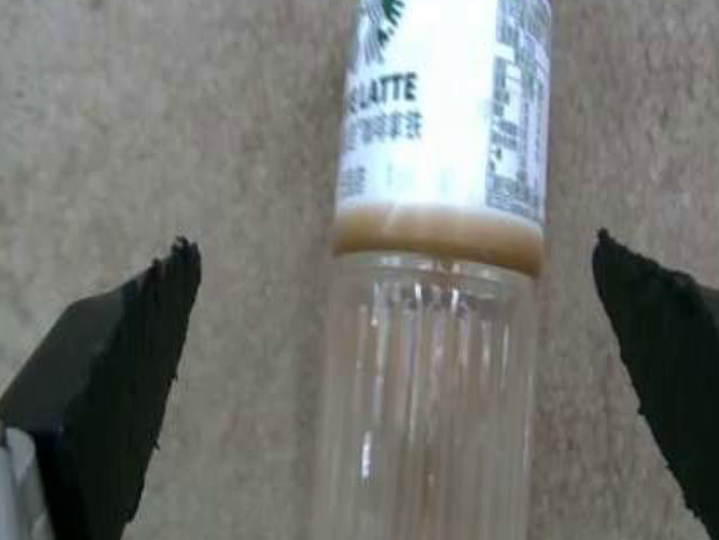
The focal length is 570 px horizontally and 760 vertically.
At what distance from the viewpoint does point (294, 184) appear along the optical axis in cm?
18.2

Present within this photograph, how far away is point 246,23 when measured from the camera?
0.618 feet

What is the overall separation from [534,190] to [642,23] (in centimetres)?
6.2

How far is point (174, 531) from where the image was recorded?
0.18m

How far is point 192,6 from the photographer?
7.60 inches

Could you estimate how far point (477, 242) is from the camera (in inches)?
5.03

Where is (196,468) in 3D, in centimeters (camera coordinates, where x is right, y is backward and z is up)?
(-5.2, -17.9, -4.7)

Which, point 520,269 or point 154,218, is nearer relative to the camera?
point 520,269

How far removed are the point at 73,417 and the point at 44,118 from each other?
15.6 cm

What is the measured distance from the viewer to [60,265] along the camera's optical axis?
0.648 feet

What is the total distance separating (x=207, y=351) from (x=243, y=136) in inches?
2.13

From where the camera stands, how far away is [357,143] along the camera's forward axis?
0.14 m

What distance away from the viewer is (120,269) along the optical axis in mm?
192

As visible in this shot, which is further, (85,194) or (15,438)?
(85,194)

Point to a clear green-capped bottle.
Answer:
(439, 320)

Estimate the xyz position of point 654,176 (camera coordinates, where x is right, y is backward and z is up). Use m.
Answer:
(0.082, -0.157, 0.019)

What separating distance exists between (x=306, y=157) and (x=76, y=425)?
11.4 centimetres

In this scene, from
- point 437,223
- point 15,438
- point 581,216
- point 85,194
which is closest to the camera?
point 15,438
